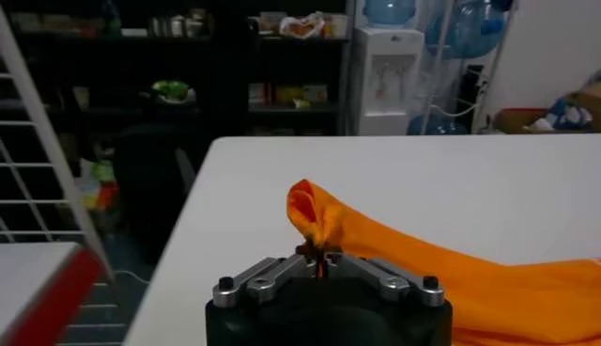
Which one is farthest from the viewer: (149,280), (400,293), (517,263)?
(149,280)

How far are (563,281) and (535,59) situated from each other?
7.675ft

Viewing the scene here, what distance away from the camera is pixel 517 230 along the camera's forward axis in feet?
1.335

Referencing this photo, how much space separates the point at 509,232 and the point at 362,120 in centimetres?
137.9

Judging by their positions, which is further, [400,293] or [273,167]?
[273,167]

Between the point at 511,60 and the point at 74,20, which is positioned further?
the point at 511,60

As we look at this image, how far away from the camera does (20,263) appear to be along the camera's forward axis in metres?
0.359

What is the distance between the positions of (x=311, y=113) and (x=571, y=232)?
1.427 metres

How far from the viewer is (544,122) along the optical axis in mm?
1970

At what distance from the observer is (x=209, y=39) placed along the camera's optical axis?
1522mm

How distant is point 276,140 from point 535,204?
451 millimetres

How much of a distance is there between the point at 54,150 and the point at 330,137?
45.2cm

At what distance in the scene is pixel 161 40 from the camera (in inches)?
59.89

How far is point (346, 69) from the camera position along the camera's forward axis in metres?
1.822

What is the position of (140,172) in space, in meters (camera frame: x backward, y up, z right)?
(-1.019, 0.007, -0.536)

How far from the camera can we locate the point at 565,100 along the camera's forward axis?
2081 millimetres

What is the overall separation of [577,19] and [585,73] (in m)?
0.395

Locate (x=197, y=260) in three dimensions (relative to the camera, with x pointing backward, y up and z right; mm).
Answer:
(-358, -100, -122)

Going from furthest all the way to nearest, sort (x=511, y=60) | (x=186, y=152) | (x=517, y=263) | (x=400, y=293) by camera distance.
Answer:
(x=511, y=60)
(x=186, y=152)
(x=517, y=263)
(x=400, y=293)

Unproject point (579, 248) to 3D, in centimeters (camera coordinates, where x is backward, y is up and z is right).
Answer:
(-38.1, -9.2, 34.6)

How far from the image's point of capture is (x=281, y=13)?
1.669 meters

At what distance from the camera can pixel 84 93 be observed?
1732mm
